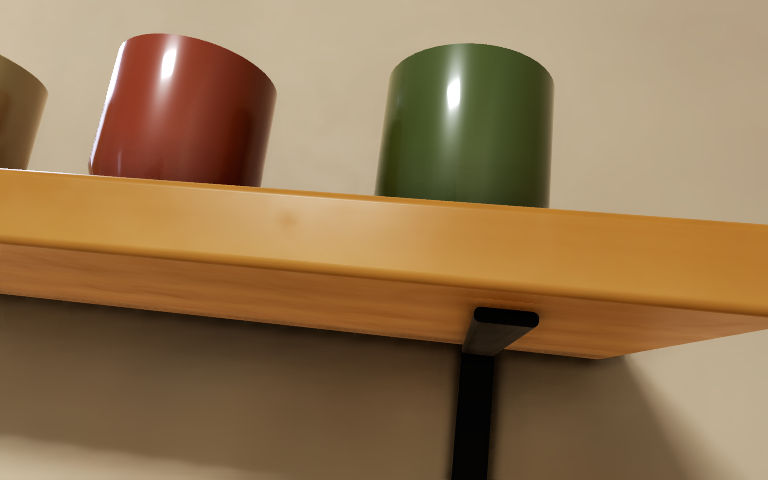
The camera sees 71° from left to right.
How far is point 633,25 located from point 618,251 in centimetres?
30.2

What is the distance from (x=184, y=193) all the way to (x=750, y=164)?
0.34 m

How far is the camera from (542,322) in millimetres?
189

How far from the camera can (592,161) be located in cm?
35.2

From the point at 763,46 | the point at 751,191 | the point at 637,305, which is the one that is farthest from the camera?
the point at 763,46

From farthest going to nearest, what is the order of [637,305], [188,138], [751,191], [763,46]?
[763,46] > [751,191] > [188,138] > [637,305]

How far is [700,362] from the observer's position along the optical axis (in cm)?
31.4

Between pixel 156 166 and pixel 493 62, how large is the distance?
0.15 m

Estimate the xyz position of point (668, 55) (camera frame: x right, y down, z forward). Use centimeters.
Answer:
(19.2, -12.5, 36.5)

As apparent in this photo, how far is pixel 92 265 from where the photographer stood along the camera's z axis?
0.601 ft

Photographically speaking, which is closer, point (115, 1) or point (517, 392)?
point (517, 392)

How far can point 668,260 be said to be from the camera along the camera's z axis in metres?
0.14

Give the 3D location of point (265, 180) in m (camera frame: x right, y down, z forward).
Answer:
(-0.082, -0.041, 0.376)

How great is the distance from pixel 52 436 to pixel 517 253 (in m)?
0.34

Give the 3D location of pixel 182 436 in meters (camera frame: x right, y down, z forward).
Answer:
(-0.125, 0.122, 0.337)

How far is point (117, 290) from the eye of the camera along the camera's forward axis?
10.09 inches

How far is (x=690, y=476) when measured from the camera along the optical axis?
0.981 feet

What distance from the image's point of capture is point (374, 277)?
0.477ft

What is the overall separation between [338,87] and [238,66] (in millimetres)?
140

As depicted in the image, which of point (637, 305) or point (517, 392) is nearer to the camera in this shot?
point (637, 305)

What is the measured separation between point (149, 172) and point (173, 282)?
58mm

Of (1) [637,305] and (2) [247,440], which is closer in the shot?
(1) [637,305]

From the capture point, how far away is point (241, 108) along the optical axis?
0.26m
